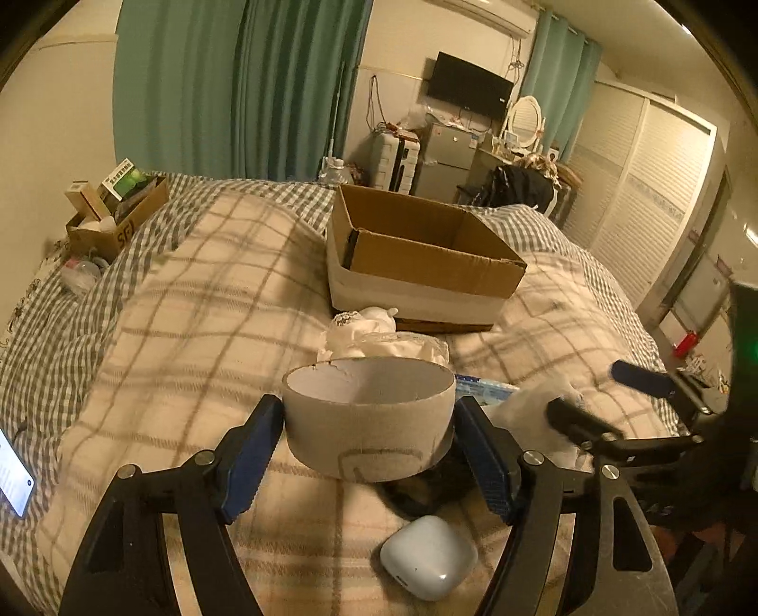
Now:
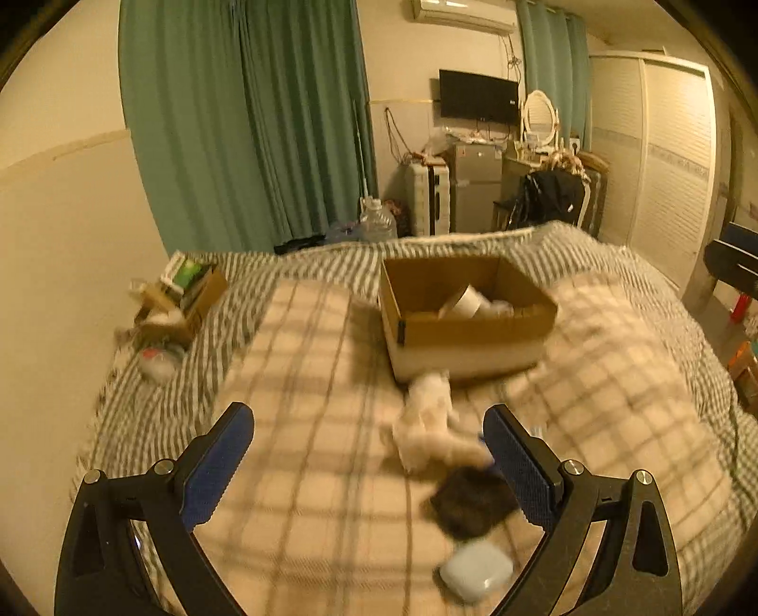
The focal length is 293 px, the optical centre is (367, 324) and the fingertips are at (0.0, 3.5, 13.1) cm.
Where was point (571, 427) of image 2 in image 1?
[532, 393]
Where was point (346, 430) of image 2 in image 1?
[265, 351]
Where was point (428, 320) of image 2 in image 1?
[383, 237]
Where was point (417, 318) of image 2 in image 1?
[370, 233]
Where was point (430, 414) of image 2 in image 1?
[369, 342]
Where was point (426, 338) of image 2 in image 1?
[376, 264]
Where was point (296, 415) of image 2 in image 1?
[209, 328]
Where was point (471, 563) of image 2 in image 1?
[421, 548]
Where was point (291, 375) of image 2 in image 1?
[212, 285]
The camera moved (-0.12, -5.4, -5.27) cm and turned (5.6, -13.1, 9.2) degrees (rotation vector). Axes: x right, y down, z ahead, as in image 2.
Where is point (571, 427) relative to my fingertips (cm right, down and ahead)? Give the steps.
In image 1: (532, 393)
Lens distortion: too large to triangulate
Depth ≈ 24.9 cm
Right of the camera ≈ 22.5 cm
Down from the camera ≈ 11.3 cm
From the fingertips = (right, down, depth) - fingertips = (22.5, 11.3, 24.9) - (0.0, 3.5, 13.1) = (22.5, 7.8, 11.8) cm
Would closing now pinch that exact spot? no
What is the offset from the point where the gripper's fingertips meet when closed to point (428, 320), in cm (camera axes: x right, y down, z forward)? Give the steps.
In image 1: (383, 237)
Lens distortion: small
With the camera's turn undone = (383, 237) rotated by (-5.6, 13.1, -9.2) degrees = (438, 258)
Disparity in y = 258 - 320 = -62 px
Pixels from centre = 258 - 324 = -66 px
Depth = (focal length * move down - pixels from centre * move ahead) / disparity = (293 * (-5.4) - (-66) * (-5.27)) / (-62) = (-1582.2 - 347.82) / (-62) = -1930.02 / (-62) = 31.1 cm
Right of the camera = (x - centre x) * depth / focal length = (428 - 367) * 31.1 / 293 = 6.5 cm
Down from the camera = (y - centre y) * depth / focal length = (320 - 324) * 31.1 / 293 = -0.4 cm
From the fingertips = (right, down, depth) - fingertips = (6.5, -0.4, 31.1) - (0.0, 3.5, 13.1) = (6.5, -3.9, 18.0) cm
Would closing now pinch that exact spot? no
